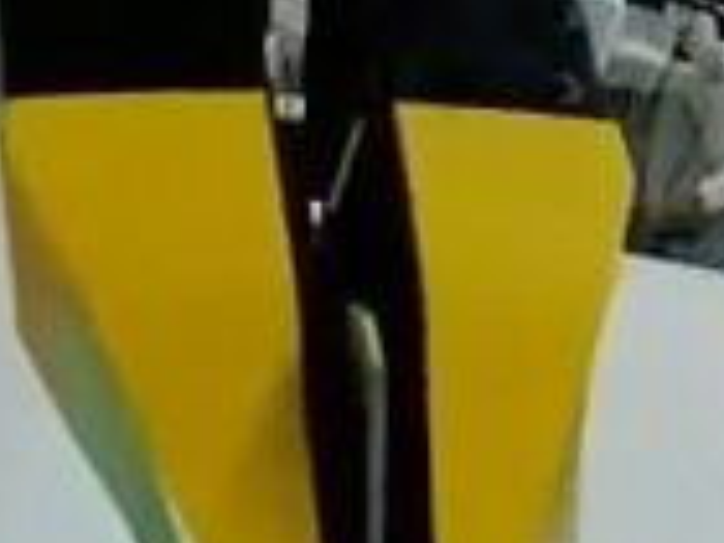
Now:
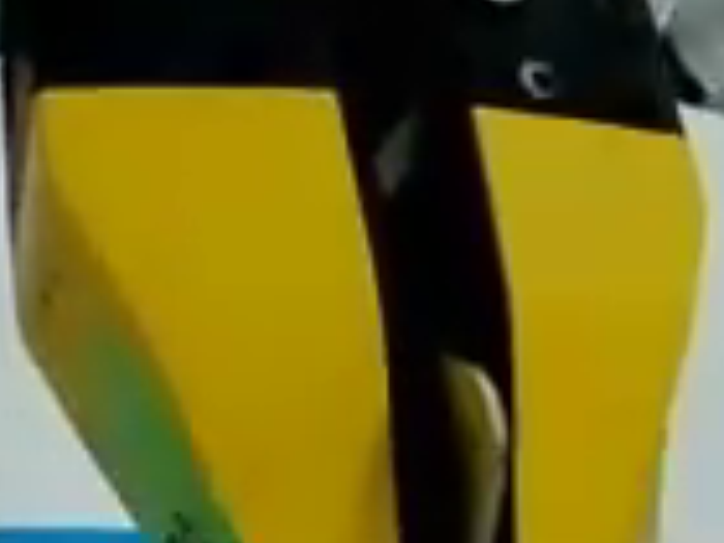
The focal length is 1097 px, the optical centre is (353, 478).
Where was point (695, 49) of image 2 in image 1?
out of view
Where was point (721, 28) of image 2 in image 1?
out of view
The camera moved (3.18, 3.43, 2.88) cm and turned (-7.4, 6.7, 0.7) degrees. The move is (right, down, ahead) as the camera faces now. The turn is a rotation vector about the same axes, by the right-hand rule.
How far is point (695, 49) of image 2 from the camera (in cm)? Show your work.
In image 1: out of view, so can't triangulate
Depth by eye ≈ 205.4 cm
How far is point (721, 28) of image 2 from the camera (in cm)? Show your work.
In image 1: out of view, so can't triangulate
Depth by eye ≈ 202.6 cm
